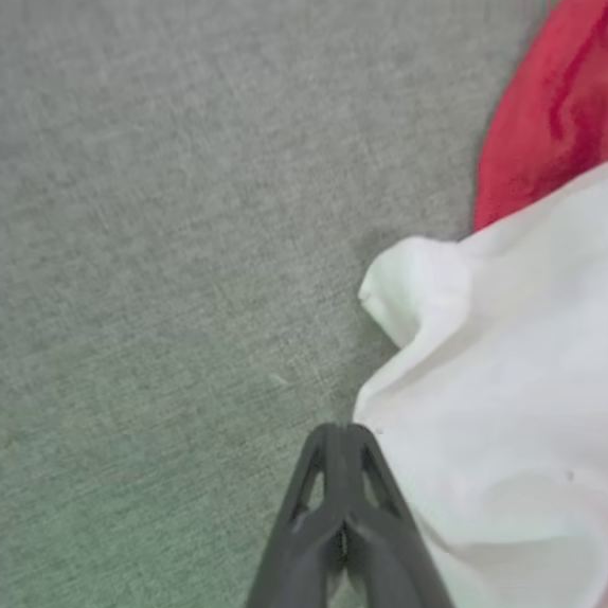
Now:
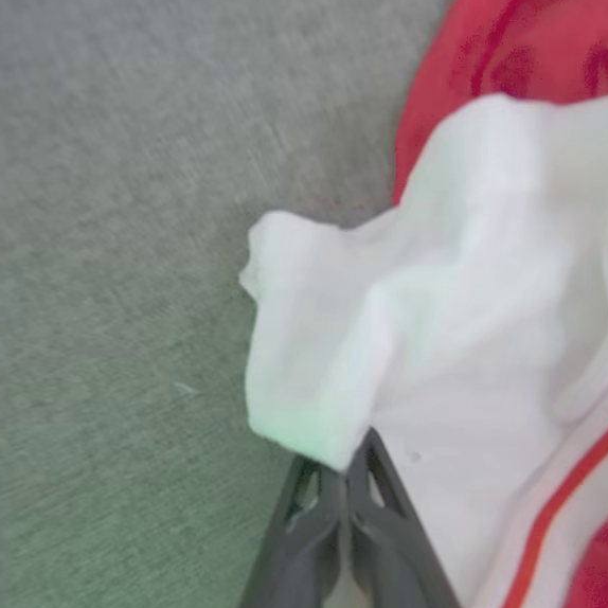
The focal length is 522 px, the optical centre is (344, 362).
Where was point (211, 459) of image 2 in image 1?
[298, 447]
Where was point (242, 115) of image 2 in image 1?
[341, 134]
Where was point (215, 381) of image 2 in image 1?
[306, 375]
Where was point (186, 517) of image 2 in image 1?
[273, 502]
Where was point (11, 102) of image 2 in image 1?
[138, 110]
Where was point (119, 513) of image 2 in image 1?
[210, 494]
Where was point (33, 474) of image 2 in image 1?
[134, 452]
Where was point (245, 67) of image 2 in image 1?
[345, 90]
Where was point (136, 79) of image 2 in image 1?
[249, 97]
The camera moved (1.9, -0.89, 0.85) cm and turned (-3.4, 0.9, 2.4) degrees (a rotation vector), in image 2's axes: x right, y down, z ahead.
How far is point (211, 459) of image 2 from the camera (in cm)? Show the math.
In image 1: (298, 447)
Lens distortion: small
With the camera's turn undone = (298, 447) rotated by (3.4, -0.9, -2.4) degrees = (293, 418)
Shift in x = 293 - 211 = 82 px
Pixels from centre = 293 - 344 = -51 px
Depth = (focal length × move right - pixels from centre × move ahead) / shift = (522 × 1.9 - (-51) × 0.85) / 82 = (991.8 - (-43.35)) / 82 = 1035.15 / 82 = 12.6 cm
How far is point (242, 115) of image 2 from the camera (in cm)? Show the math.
In image 1: (341, 134)
Lens distortion: small
With the camera's turn undone = (341, 134) rotated by (3.4, -0.9, -2.4) degrees = (322, 97)
Shift in x = 322 - 242 = 80 px
Pixels from centre = 322 - 344 = -22 px
Depth = (focal length × move right - pixels from centre × move ahead) / shift = (522 × 1.9 - (-22) × 0.85) / 80 = (991.8 - (-18.7)) / 80 = 1010.5 / 80 = 12.6 cm
